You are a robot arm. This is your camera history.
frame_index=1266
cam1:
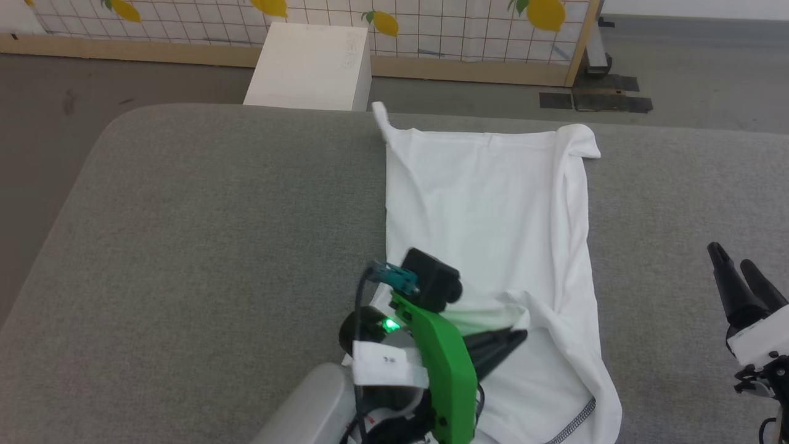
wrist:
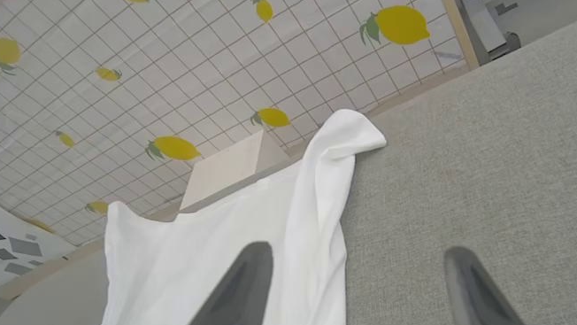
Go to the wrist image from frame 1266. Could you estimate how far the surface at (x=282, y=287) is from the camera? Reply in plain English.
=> About 11.4 in from the camera.
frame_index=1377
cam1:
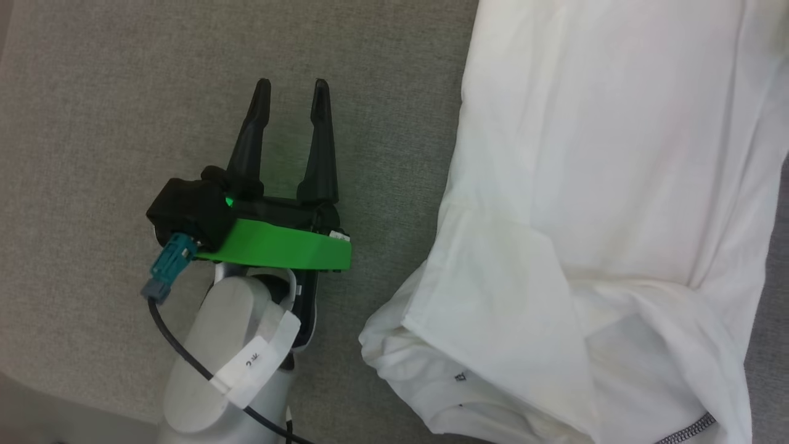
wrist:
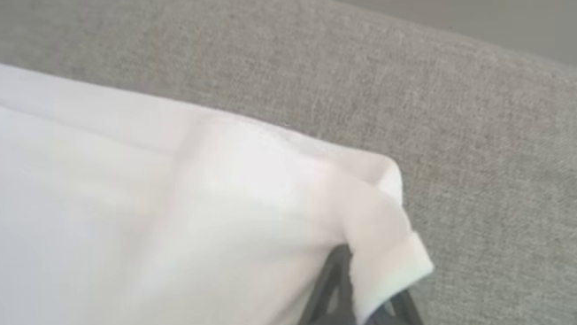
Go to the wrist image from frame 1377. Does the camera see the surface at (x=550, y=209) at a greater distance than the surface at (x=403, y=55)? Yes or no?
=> no
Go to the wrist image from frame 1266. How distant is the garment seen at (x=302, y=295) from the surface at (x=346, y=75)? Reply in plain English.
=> Straight line: 25.9 in.
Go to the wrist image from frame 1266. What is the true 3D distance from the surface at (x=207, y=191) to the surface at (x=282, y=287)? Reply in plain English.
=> I'd say 26.7 in.
